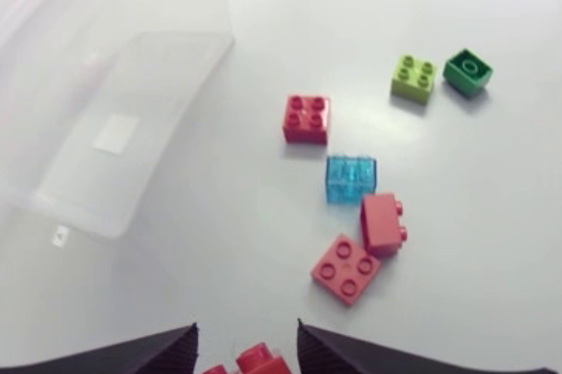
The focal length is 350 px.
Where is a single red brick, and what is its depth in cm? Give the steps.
Position in the image: (305, 116)
Edges: (283, 119), (327, 121)
Apparent size = √((327 - 283)² + (121 - 119)²) = 44 px
Real size ≈ 3.1 cm
Depth = focal length · real size / apparent size = 350 · 3.1 / 44 = 24.7 cm
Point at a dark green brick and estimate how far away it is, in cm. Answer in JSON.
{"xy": [465, 70], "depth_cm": 21.6}
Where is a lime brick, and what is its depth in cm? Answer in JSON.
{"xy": [412, 78], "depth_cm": 22.5}
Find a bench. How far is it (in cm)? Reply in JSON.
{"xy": [541, 329], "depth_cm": 17.0}
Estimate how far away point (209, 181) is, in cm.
26.1
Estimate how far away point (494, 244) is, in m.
0.196
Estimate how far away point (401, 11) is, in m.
0.269
